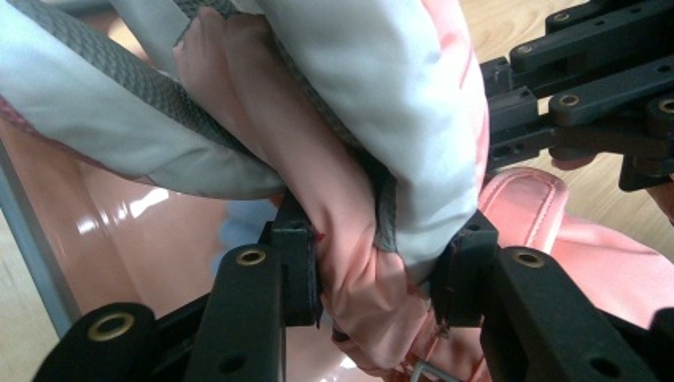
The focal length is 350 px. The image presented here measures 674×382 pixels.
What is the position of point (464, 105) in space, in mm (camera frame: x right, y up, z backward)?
(24, 16, -66)

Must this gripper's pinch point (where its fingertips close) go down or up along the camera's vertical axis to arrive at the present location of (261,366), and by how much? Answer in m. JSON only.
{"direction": "down", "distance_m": 0.017}

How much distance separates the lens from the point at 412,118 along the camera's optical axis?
0.060 meters

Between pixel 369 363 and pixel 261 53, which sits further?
pixel 369 363

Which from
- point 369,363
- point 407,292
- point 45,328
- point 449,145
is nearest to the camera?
point 449,145

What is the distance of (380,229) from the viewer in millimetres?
81

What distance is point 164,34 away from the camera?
0.088 meters

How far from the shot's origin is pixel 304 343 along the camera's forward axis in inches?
8.19

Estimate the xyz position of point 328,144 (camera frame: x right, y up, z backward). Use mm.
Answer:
(-2, 11, -77)

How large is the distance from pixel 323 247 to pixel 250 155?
1.15 inches

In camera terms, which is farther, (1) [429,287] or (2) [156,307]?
(2) [156,307]

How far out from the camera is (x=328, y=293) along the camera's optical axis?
0.290 feet

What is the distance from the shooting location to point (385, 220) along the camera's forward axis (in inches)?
3.15

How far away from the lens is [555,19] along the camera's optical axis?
0.130m

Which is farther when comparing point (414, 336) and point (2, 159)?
point (2, 159)

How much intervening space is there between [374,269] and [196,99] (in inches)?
2.31

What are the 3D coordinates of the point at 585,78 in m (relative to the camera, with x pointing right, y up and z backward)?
(0.093, 0.042, -0.128)

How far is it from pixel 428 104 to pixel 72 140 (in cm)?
7.0

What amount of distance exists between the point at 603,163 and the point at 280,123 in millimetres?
394

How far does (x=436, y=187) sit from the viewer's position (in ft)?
0.227

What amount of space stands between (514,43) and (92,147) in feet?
1.349

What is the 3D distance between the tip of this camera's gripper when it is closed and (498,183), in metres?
0.047

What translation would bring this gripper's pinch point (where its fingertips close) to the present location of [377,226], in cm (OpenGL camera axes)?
(0.0, -0.1, 3.1)

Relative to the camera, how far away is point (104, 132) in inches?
2.76

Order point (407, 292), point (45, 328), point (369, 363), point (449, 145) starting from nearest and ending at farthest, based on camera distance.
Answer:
point (449, 145) < point (407, 292) < point (369, 363) < point (45, 328)

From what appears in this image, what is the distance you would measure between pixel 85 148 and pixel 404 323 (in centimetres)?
8.4

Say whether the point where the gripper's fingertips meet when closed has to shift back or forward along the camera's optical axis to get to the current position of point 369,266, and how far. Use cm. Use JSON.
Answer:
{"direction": "back", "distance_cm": 3.1}
